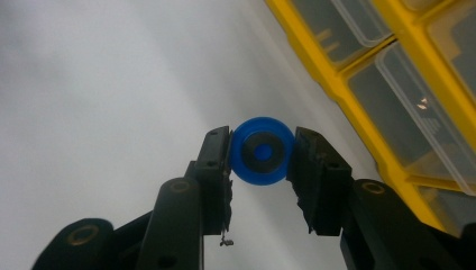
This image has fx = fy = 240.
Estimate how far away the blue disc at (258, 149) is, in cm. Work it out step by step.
Real span ≈ 2.1 cm
Endpoints: (232, 145), (290, 156)
Apparent span = √((290 - 232)² + (156 - 145)²) = 59 px
Distance from the camera = focal length × real span / apparent span = 240 × 2.1 / 59 = 8.5 cm
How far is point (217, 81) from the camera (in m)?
0.252
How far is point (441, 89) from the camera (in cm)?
14.5
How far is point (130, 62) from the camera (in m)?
0.246
